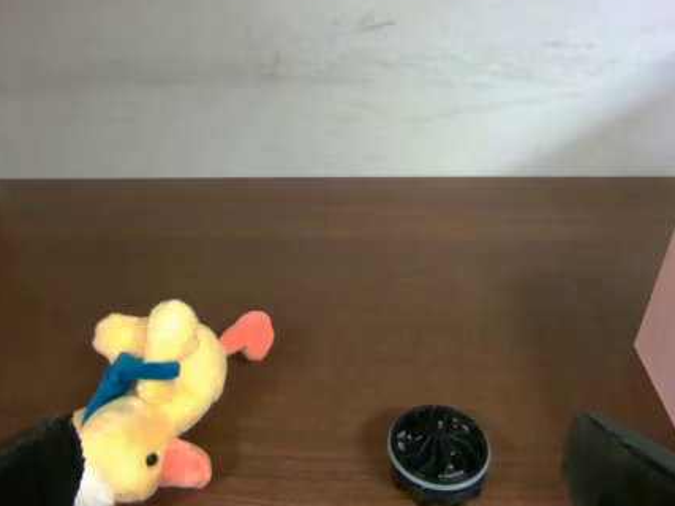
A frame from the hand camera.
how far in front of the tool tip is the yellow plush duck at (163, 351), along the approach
Approx. 15.6 cm.
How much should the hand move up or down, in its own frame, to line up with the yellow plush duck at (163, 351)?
The gripper should go 9.4 cm down.
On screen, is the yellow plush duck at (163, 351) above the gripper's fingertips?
Yes.
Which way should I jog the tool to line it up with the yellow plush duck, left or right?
Looks like left.
